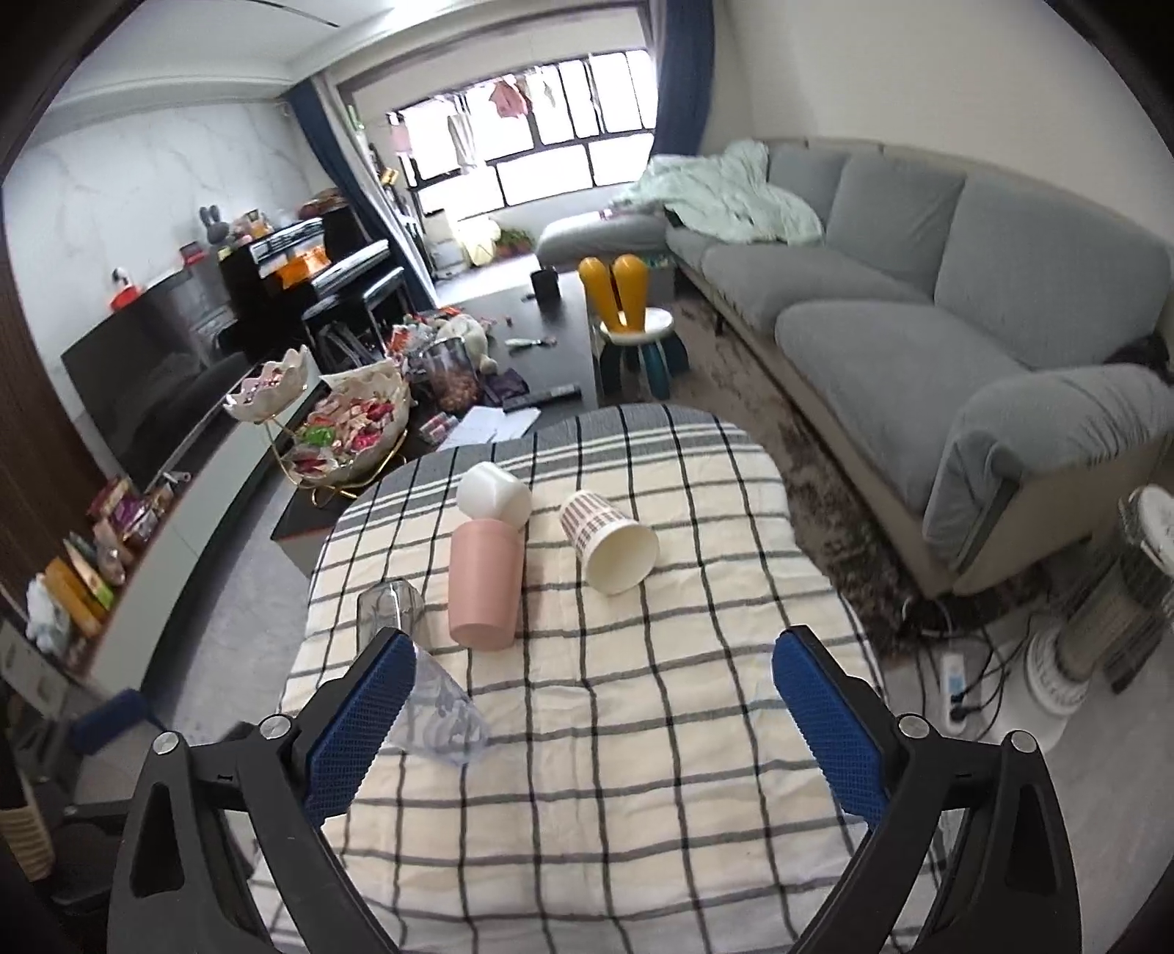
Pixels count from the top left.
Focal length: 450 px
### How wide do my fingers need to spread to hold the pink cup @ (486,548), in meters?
~0.065 meters.

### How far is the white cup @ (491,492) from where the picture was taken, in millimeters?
~465 millimeters.

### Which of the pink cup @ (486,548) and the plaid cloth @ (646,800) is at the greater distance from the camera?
The pink cup.

